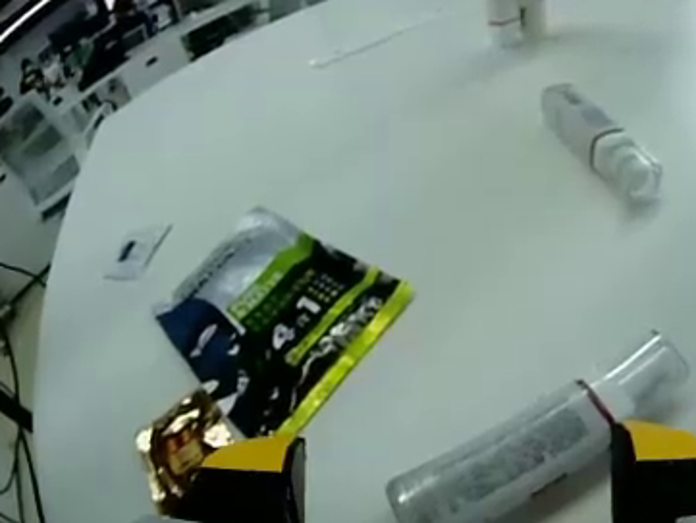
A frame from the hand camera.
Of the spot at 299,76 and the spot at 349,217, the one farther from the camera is the spot at 299,76.
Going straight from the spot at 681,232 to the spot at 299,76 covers fifty centimetres.
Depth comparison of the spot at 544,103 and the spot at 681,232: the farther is the spot at 544,103.
